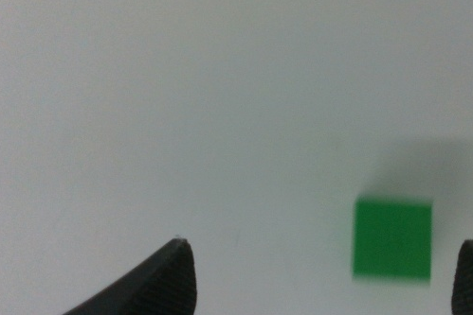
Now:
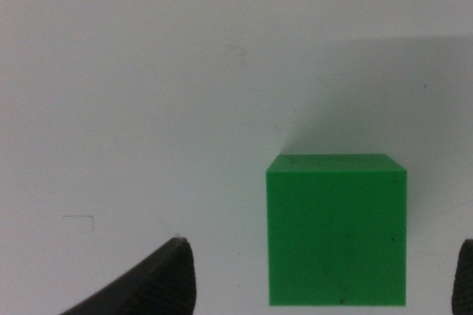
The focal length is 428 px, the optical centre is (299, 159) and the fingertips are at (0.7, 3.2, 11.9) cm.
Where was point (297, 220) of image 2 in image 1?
[370, 231]
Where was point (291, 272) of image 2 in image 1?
[366, 259]
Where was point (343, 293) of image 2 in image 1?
[395, 273]
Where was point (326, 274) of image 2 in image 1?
[386, 261]
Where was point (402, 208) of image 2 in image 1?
[428, 227]
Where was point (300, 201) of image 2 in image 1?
[372, 221]
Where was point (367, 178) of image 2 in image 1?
[409, 209]
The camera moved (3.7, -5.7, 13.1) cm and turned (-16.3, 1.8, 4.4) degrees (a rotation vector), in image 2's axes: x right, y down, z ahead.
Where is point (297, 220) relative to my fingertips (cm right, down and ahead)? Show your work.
In image 1: (370, 231)
Lens distortion: small
Corrected for the turn = (370, 231) rotated by (16.3, -1.8, -4.4) degrees = (356, 103)
Shift in y = 103 - 220 = -117 px
Pixels from centre = 103 - 159 = -56 px
Depth = (focal length × move down - pixels from centre × move ahead) / shift = (428 × (-5.7) - (-56) × 13.1) / (-117) = (-2439.6 - (-733.6)) / (-117) = -1706 / (-117) = 14.6 cm
Right of the camera = (x - centre x) × depth / focal length = (297 - 299) × 14.6 / 428 = -0.1 cm
Down from the camera = (y - centre y) × depth / focal length = (220 - 159) × 14.6 / 428 = 2.1 cm
Offset = (right, down, depth) - fingertips = (-0.1, 2.1, 14.6) - (0.7, 3.2, 11.9) = (-0.8, -1.1, 2.7) cm
Is that point where the fingertips would close? no
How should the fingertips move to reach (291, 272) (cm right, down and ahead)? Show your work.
In image 1: (366, 259)
Lens distortion: small
Corrected for the turn = (366, 259) rotated by (16.3, -1.8, -4.4) degrees = (353, 131)
Shift in y = 131 - 272 = -141 px
Pixels from centre = 131 - 159 = -28 px
Depth = (focal length × move down - pixels from centre × move ahead) / shift = (428 × (-5.7) - (-28) × 13.1) / (-141) = (-2439.6 - (-366.8)) / (-141) = -2072.8 / (-141) = 14.7 cm
Right of the camera = (x - centre x) × depth / focal length = (291 - 299) × 14.7 / 428 = -0.3 cm
Down from the camera = (y - centre y) × depth / focal length = (272 - 159) × 14.7 / 428 = 3.9 cm
Offset = (right, down, depth) - fingertips = (-0.3, 3.9, 14.7) - (0.7, 3.2, 11.9) = (-1.0, 0.7, 2.8) cm
Is that point where the fingertips would close? no
